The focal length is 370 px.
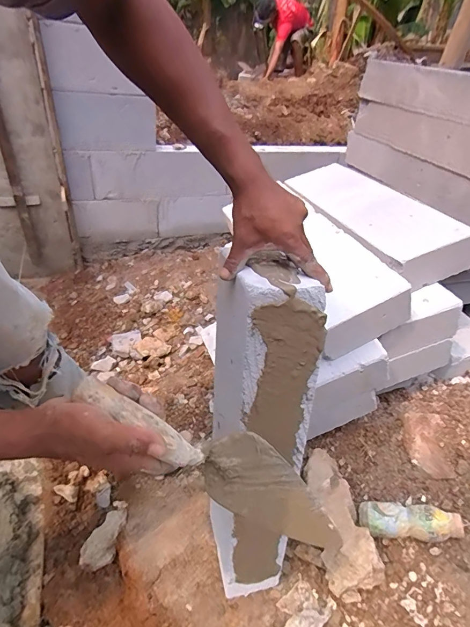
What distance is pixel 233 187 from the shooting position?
43.0cm

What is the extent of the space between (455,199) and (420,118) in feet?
0.885

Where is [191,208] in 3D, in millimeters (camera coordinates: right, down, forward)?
(-222, -543, 1888)

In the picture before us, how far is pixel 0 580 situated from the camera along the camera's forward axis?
2.629ft

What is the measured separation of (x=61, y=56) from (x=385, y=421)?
1.628 m

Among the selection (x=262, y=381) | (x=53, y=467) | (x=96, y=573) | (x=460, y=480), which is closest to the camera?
(x=262, y=381)

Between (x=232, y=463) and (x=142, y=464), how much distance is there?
9.5 centimetres

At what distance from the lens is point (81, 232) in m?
1.688

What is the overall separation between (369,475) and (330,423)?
5.88 inches

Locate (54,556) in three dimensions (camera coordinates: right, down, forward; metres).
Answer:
(-0.435, 0.587, 0.887)

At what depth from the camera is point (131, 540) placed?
0.800 meters

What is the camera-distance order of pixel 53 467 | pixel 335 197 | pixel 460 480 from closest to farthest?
pixel 460 480, pixel 53 467, pixel 335 197

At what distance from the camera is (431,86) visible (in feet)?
3.303

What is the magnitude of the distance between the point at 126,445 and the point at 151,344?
40.55 inches

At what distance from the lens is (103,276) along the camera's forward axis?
1.718m

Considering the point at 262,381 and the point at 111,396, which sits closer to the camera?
the point at 111,396

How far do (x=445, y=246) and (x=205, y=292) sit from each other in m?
0.936

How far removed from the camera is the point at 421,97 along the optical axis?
103.4 centimetres

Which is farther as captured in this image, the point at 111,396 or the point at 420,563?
the point at 420,563

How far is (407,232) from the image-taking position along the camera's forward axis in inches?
35.81

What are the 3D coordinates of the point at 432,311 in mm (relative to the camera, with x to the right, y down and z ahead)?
(444, -4, 826)

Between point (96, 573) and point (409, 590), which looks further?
point (96, 573)

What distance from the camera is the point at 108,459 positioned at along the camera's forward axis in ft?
1.105
